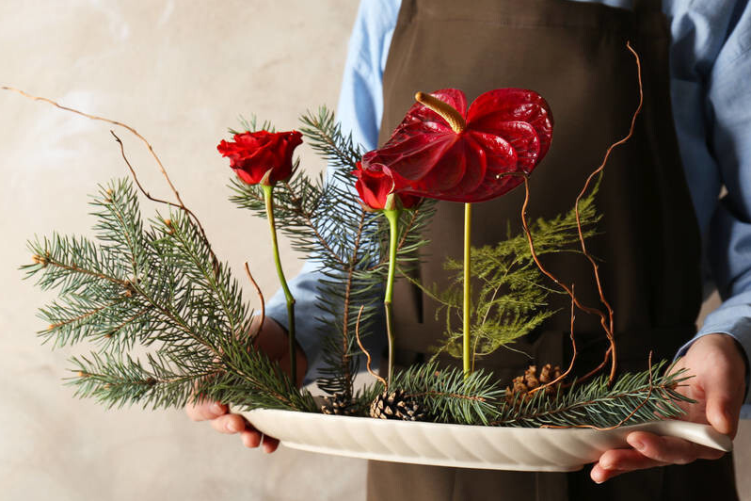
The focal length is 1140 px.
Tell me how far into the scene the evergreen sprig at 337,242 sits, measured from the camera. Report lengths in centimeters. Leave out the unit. 96.4
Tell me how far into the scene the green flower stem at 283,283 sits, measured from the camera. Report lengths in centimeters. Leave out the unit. 91.2
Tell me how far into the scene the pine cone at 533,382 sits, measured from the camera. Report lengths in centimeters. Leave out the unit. 88.3
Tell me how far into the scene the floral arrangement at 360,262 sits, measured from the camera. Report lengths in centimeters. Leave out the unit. 95.8
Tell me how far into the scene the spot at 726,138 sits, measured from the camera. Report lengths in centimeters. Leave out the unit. 106.6
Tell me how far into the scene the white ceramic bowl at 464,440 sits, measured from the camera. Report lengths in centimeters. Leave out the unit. 81.8
